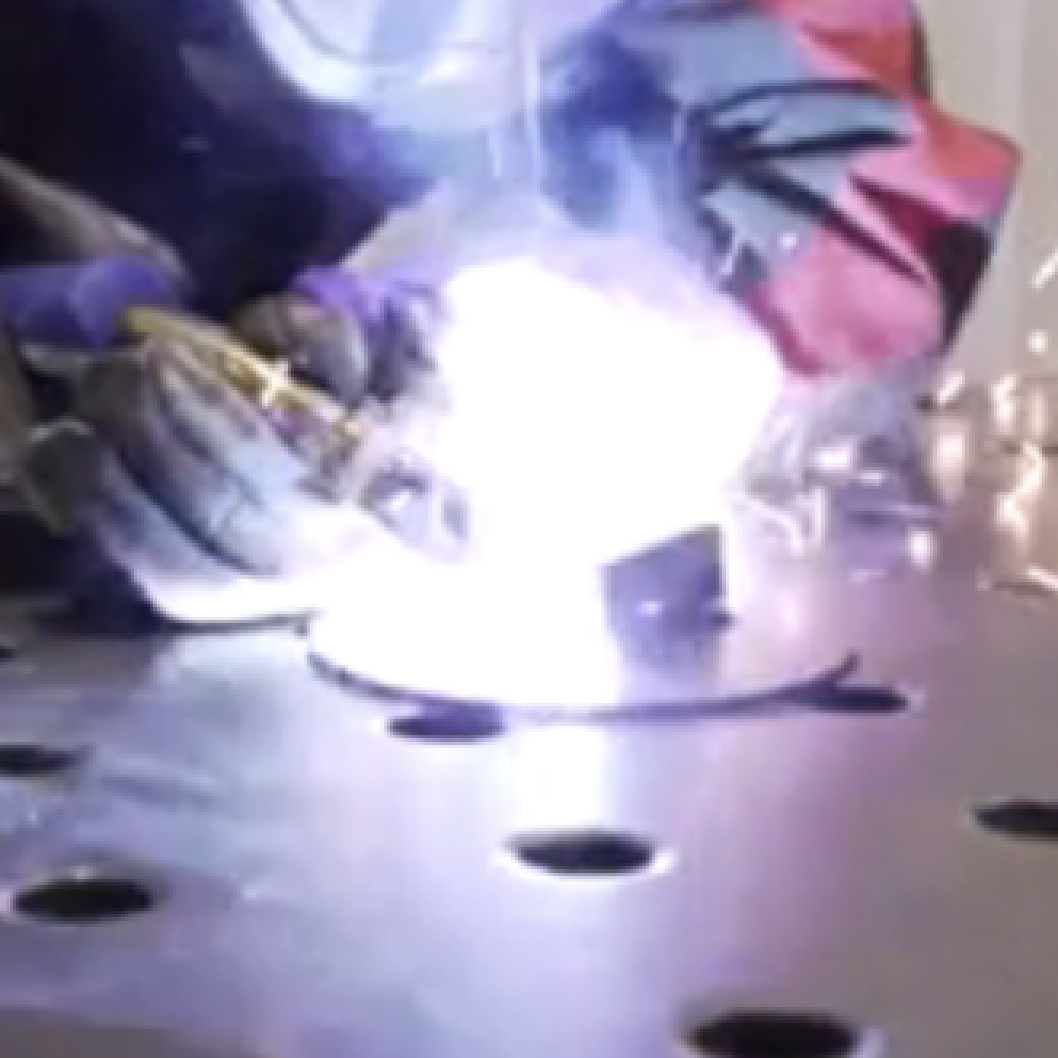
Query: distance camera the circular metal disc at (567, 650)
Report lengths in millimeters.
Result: It's roughly 1202 mm from the lens.
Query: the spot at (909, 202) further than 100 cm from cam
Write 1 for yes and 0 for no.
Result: 1
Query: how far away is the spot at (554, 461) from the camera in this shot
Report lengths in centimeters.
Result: Close to 126.7 cm.
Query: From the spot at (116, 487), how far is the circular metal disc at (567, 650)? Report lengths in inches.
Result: Approximately 5.0 in.
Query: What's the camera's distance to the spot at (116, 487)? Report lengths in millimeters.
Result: 1229 mm, roughly.
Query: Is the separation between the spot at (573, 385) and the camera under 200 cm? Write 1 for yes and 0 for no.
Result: 1
